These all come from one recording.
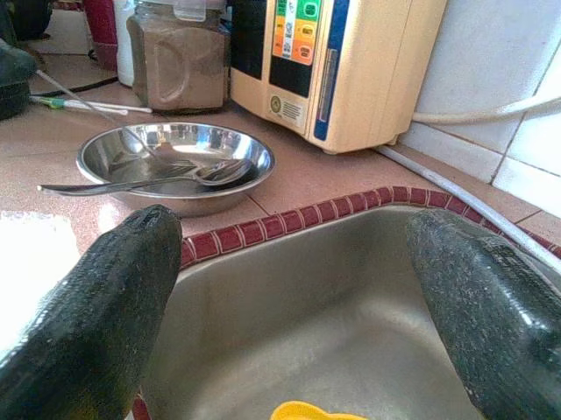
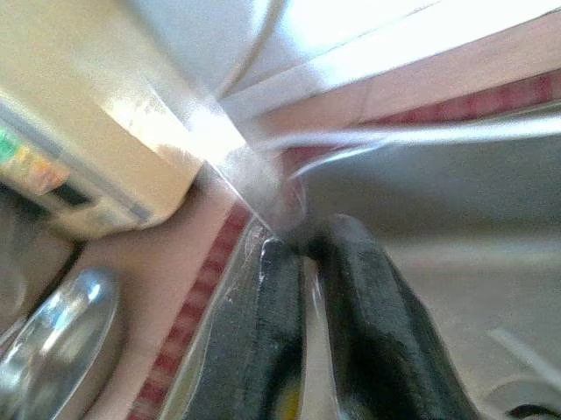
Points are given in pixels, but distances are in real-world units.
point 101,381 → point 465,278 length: 31.4 cm
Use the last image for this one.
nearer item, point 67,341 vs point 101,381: point 101,381
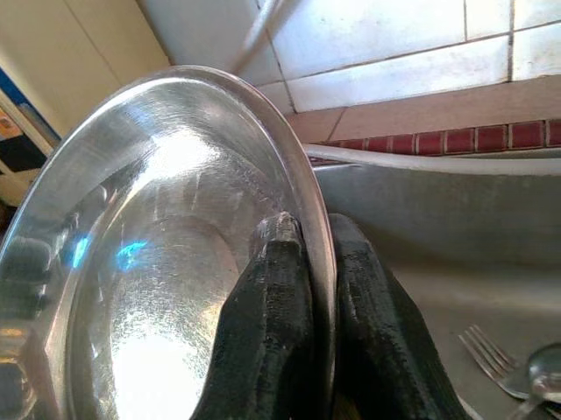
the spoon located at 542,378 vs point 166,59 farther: point 166,59
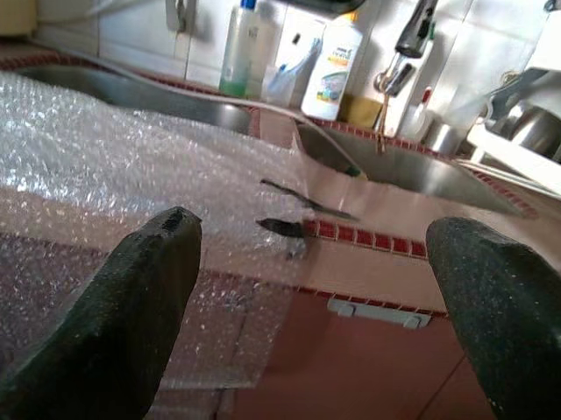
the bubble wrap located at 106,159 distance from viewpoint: 31.0 cm
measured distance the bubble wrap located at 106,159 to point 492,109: 80.1 cm
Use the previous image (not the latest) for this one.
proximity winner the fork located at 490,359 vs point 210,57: the fork located at 490,359
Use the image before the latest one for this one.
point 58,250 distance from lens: 17.0 cm
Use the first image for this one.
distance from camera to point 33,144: 36.2 cm
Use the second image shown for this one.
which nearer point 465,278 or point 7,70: point 7,70
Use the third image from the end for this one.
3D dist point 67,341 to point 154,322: 11.0 cm
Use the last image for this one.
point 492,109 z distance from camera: 77.0 cm
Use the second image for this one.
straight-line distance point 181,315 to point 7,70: 21.1 cm
